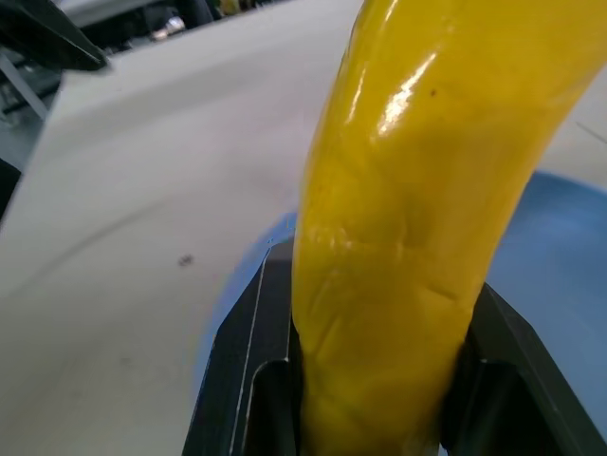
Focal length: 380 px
(1) State how much farther from the camera the spot at pixel (158,205) is than the spot at pixel (585,210). Answer in a sentence.
Solution: I'd say 9.6 centimeters.
(2) From where this photo was taken, how far away is the spot at pixel (372,228)? Answer in a sentence.
Solution: Its depth is about 5.3 centimeters.
(3) Between the spot at pixel (296,259) and the spot at pixel (138,355), which is further from where the shot was taken? Answer in a sentence.
Solution: The spot at pixel (138,355) is the more distant one.
(4) depth from camera for the spot at pixel (450,411)
Tell me briefly.
Solution: 6.1 centimeters or so.
(5) the depth at the spot at pixel (307,418)? Tell me briefly.
Solution: 5.9 centimeters.
